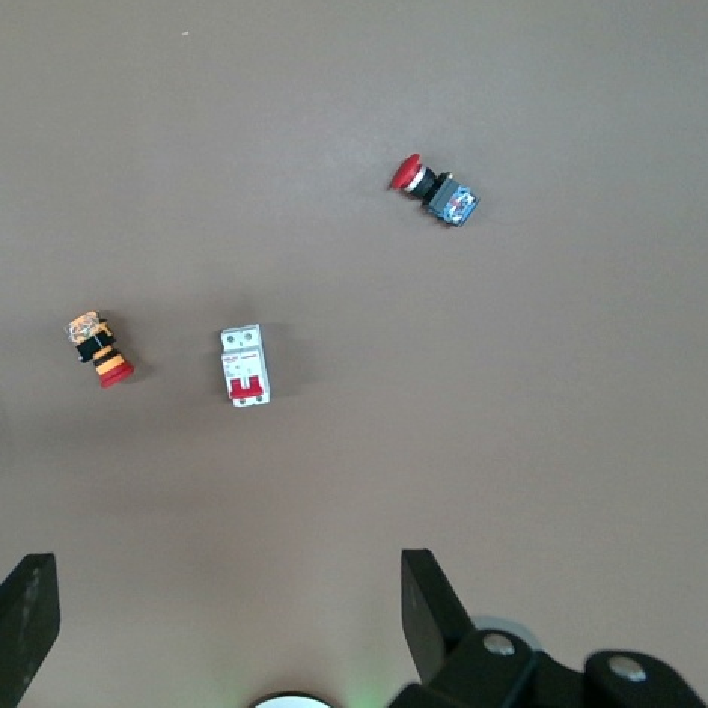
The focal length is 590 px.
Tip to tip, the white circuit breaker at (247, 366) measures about 8 cm.
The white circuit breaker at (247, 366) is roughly 4 cm across.
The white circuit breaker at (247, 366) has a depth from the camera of 56 cm.
